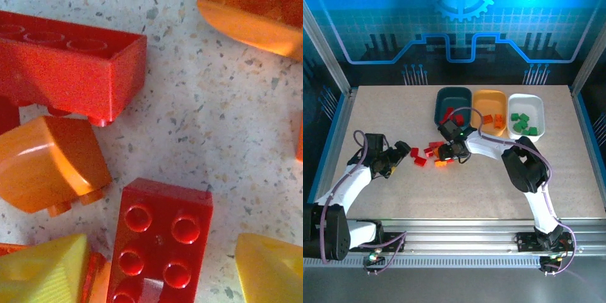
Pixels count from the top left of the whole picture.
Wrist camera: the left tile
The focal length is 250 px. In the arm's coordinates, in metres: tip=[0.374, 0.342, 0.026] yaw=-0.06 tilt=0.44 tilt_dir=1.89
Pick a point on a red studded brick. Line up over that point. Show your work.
Red studded brick: pixel (163, 242)
Where the gripper would land: (161, 246)
Error right in the image ~ 0.003 m
Error up in the image ~ 0.005 m
Image right, in the arm's axes = (cos(yaw), sin(yaw)) = (cos(-0.06), sin(-0.06)) = (0.998, -0.060)
Image up, in the arm's axes = (-sin(yaw), cos(yaw)) = (0.060, 0.998)
Move = error right * image right + error up * image up = 0.003 * (0.998, -0.060) + 0.005 * (0.060, 0.998) = (0.003, 0.005) m
Goal = tip + move = (0.374, 0.342) + (0.003, 0.005) = (0.377, 0.347) m
Distance to move = sqrt(0.003**2 + 0.005**2) = 0.006 m
Lined up before the move (within 0.02 m)? 0.006 < 0.02, so yes
